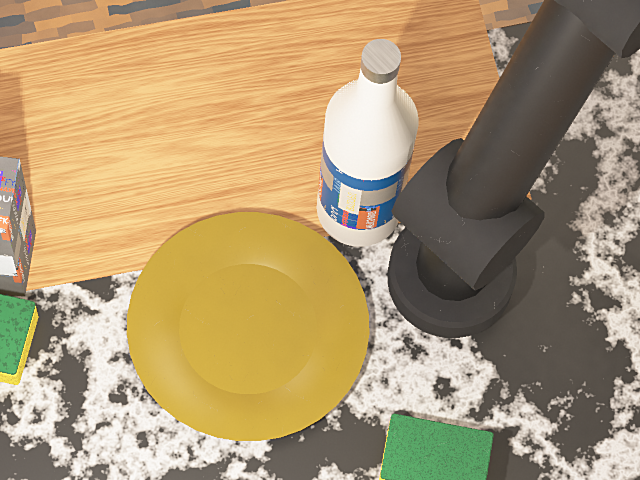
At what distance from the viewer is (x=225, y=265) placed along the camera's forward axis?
184.6cm

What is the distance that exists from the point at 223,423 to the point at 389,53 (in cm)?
37.7

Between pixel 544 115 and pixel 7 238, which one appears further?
pixel 7 238

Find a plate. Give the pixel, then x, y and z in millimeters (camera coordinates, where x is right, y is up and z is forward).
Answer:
[248, 326], at (-62, -75, 1827)

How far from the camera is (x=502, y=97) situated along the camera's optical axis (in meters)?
1.586

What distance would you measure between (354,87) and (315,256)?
9.02 inches

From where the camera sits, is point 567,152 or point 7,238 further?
point 567,152

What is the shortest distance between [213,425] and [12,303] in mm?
201

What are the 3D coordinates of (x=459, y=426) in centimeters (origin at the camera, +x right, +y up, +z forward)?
(11.8, -15.8, 177.2)

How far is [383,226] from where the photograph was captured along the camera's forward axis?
1.832 metres

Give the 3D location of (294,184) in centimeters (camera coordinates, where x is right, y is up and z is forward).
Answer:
(-2.3, 5.0, 188.2)

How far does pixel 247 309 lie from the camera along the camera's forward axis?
183.2cm

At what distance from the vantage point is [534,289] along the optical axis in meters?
1.855

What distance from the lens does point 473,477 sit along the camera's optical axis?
1756mm

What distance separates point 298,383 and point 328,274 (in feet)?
0.336

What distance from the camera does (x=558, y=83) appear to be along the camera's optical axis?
5.058ft

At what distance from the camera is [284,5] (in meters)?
1.948

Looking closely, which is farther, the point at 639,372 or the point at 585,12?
the point at 639,372
